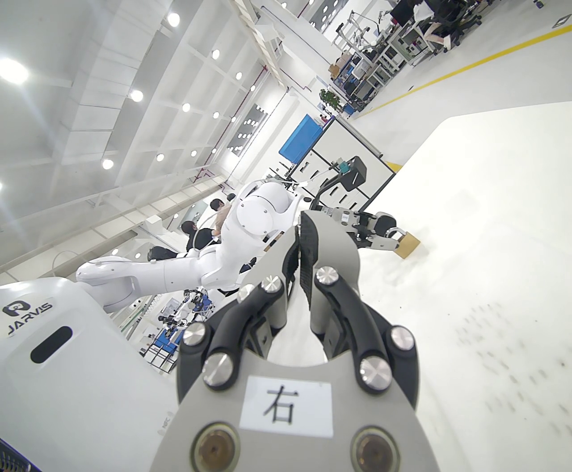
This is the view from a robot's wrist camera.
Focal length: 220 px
Guess how far the surface at x=463, y=208 is from the lens. (Unit: m) Return JSON. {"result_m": 0.34}
How far off is the surface at x=497, y=43 from the surface at x=239, y=237? (Unit: m) Return JSON. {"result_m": 3.39}
How much is the distance from the surface at x=132, y=162 to the surface at x=229, y=47? (Unit: m) Return JSON. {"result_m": 3.20}
